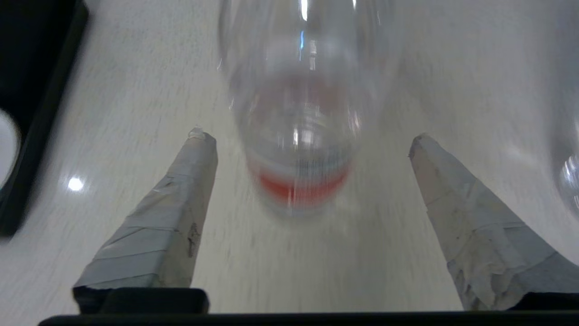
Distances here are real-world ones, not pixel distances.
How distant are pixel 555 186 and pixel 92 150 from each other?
387mm

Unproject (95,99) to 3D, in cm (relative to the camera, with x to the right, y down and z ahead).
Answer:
(-18.6, -6.2, 27.4)

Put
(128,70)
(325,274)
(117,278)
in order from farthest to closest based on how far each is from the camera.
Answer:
(128,70)
(325,274)
(117,278)

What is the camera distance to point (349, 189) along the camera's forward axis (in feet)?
0.802

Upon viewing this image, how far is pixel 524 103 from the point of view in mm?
267

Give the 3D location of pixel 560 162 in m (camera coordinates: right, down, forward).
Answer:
(0.222, -0.002, 0.237)

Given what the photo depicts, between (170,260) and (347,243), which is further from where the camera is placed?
(347,243)

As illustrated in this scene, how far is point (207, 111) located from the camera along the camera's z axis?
0.271 meters

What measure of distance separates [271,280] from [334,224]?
0.214ft

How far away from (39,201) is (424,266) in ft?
1.025

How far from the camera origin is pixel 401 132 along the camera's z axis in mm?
262

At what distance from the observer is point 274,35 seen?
0.964 feet

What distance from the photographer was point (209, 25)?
12.20 inches

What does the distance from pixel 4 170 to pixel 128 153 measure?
0.088 m

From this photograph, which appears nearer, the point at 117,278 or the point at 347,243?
the point at 117,278

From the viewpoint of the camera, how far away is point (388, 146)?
25.7 cm

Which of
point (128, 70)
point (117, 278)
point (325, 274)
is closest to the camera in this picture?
point (117, 278)

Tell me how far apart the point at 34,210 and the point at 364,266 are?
26.8 centimetres

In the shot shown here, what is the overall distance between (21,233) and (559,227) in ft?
1.360

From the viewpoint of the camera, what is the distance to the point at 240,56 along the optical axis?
29.2 centimetres

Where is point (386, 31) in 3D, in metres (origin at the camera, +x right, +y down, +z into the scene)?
(0.102, -0.141, 0.308)

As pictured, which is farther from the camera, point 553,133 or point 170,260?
point 553,133

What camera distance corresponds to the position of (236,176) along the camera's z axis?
0.249m
